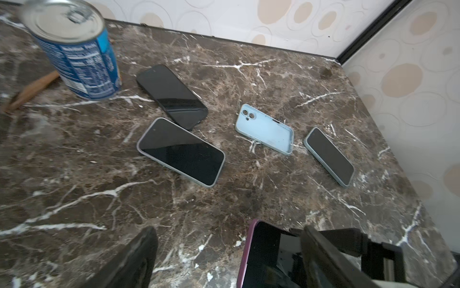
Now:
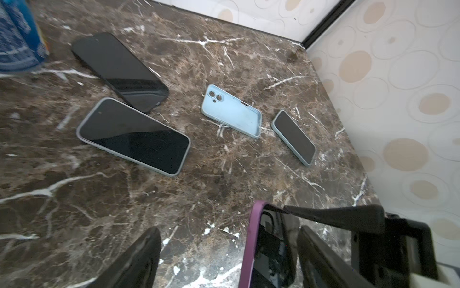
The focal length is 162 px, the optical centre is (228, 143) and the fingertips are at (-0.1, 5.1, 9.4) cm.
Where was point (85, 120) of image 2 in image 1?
[143, 136]
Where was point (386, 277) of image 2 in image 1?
out of view
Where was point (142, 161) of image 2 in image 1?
[184, 171]
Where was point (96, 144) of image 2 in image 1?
[150, 155]
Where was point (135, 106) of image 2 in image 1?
[180, 124]
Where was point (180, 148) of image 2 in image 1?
[216, 162]
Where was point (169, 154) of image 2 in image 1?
[206, 167]
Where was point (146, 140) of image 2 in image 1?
[187, 153]
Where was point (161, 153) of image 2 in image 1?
[199, 166]
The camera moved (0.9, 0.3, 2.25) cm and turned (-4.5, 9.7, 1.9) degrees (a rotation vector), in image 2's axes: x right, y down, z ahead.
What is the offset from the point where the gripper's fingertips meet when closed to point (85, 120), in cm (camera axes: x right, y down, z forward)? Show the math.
In image 1: (143, 136)
Lens distortion: small
With the camera's turn undone = (143, 136) rotated by (4.5, -9.7, -1.9) degrees = (103, 125)
Shift in x = 103 - 85 = 18 px
Pixels from centre = 103 - 228 = -125 px
Depth = (focal length × move right - pixels from centre × move ahead) / shift = (162 × 0.9 - (-125) × 2.25) / 18 = (145.8 - (-281.25)) / 18 = 427.05 / 18 = 23.7 cm
Right of the camera ≈ -20.9 cm
Down from the camera ≈ -3.2 cm
From the fingertips = (right, down, depth) - fingertips = (-20.9, -3.2, 23.7) - (-0.1, 5.1, 9.4) = (-20.8, -8.3, 14.3) cm
If I closed now, would that point be between the fingertips? no
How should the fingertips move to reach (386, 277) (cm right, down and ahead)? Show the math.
In image 1: out of view, so can't triangulate
Depth ≈ 12.4 cm
Right of the camera ≈ 12.3 cm
Down from the camera ≈ 9.6 cm
From the fingertips = (right, down, depth) - fingertips = (12.3, 9.6, 12.4) - (-0.1, 5.1, 9.4) = (12.4, 4.5, 3.0) cm
If I closed now, would that point be between the fingertips? no
